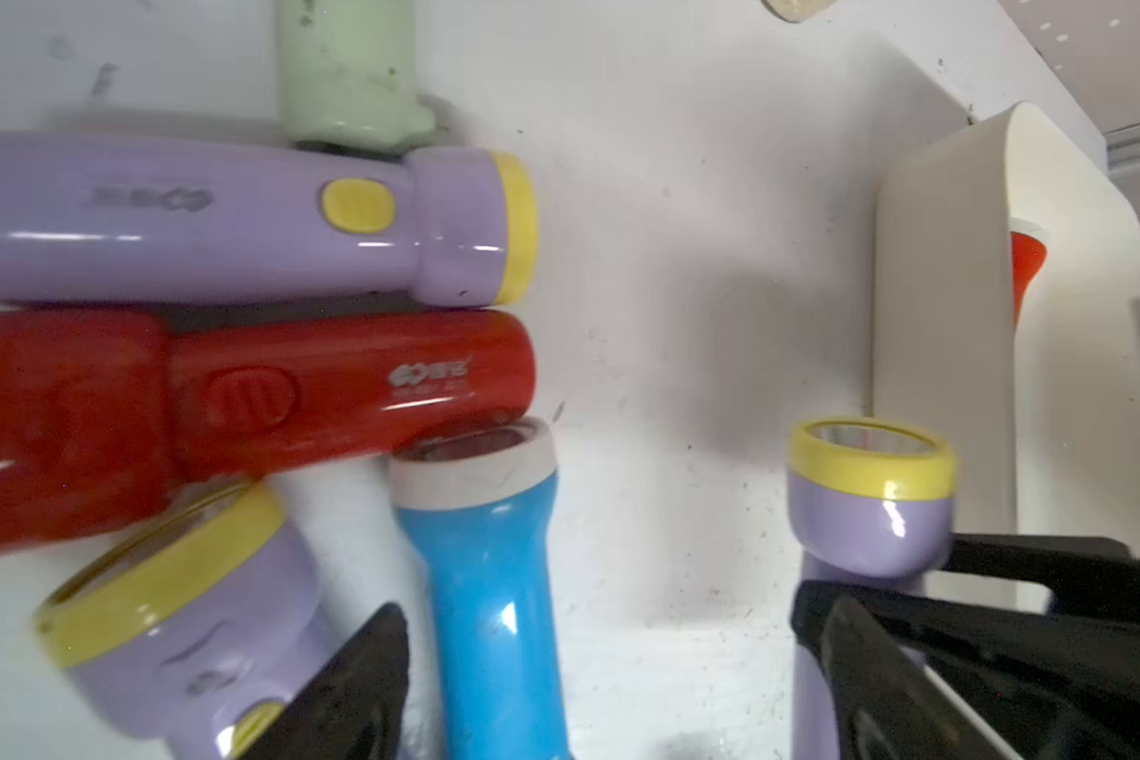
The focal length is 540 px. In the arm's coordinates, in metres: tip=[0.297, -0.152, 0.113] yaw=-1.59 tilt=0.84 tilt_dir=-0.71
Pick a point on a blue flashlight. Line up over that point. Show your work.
Blue flashlight: pixel (471, 486)
Where the gripper would land: (487, 551)
Error right in the image ≈ -0.006 m
Error up in the image ≈ 0.017 m
Image right, in the arm's axes = (cos(yaw), sin(yaw)) = (cos(-1.59), sin(-1.59)) = (-0.019, -1.000)
Image up, in the arm's axes = (-sin(yaw), cos(yaw)) = (1.000, -0.019)
Move = error right · image right + error up · image up = -0.006 · (-0.019, -1.000) + 0.017 · (1.000, -0.019) = (0.017, 0.006) m
Goal = tip + move = (0.297, -0.152) + (0.017, 0.006) = (0.314, -0.146) m
Length of the move = √(0.017² + 0.006²) = 0.018 m
Already lined up (within 0.02 m)? 0.018 < 0.02, so yes
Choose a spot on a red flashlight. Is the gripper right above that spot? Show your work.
Red flashlight: pixel (79, 411)
Where the gripper would land: (487, 551)
Error right in the image ≈ -0.082 m
Error up in the image ≈ 0.035 m
Image right, in the arm's axes = (cos(yaw), sin(yaw)) = (cos(-1.59), sin(-1.59)) = (-0.019, -1.000)
Image up, in the arm's axes = (-sin(yaw), cos(yaw)) = (1.000, -0.019)
Move = error right · image right + error up · image up = -0.082 · (-0.019, -1.000) + 0.035 · (1.000, -0.019) = (0.037, 0.081) m
Goal = tip + move = (0.297, -0.152) + (0.037, 0.081) = (0.334, -0.071) m
Length of the move = √(0.037² + 0.081²) = 0.089 m
Lined up (within 0.02 m)? 0.089 ≥ 0.02, so no
